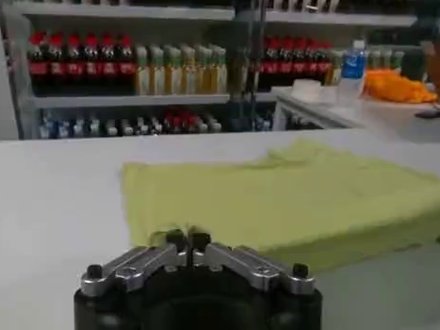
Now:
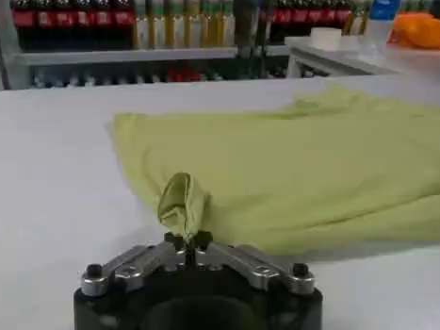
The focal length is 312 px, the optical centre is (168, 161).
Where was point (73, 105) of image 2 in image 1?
[88, 155]
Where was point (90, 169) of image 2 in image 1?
[105, 211]
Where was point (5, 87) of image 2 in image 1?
[18, 130]
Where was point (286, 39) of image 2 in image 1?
[273, 88]
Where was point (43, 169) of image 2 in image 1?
[69, 210]
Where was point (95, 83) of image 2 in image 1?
[100, 125]
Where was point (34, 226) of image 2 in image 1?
[66, 254]
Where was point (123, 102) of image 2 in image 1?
[129, 153]
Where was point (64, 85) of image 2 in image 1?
[71, 126]
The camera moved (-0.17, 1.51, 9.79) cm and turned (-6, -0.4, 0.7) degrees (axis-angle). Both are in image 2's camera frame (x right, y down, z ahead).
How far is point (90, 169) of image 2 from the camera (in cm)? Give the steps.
Match in image 1: (105, 211)
Lens distortion: small
Without the rotation = (105, 211) rotated by (6, 0.4, -0.7) degrees = (108, 179)
Disparity in x = 108 − 90 = 18 px
Pixels from centre = 108 − 168 = -60 px
Depth = (focal length × move right − pixels from centre × move ahead) ÷ disparity = (312 × (-0.17) − (-60) × 9.79) ÷ 18 = (-53.04 − (-587.4)) ÷ 18 = 534.36 ÷ 18 = 29.7 cm
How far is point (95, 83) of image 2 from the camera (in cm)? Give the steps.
Match in image 1: (100, 125)
Lens distortion: small
Without the rotation = (100, 125) rotated by (6, 0.4, -0.7) degrees = (100, 92)
Disparity in y = 92 − 83 = 9 px, too small to triangulate
Depth by eye ≈ 129.3 cm
